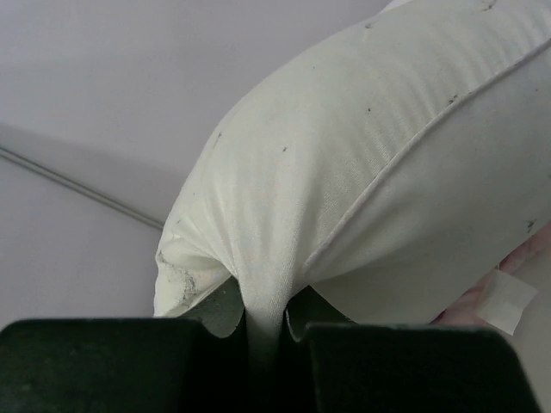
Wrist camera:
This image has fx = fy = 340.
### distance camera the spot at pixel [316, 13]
69.6 centimetres.

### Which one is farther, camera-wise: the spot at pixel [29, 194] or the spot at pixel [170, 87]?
The spot at pixel [29, 194].

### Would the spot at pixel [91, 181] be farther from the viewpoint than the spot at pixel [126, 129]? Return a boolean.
True

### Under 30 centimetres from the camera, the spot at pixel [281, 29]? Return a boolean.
False

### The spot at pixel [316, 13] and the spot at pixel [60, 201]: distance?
96.2 centimetres.

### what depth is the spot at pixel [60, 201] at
109.3 centimetres.

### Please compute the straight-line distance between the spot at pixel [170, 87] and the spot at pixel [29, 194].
59.3 centimetres.

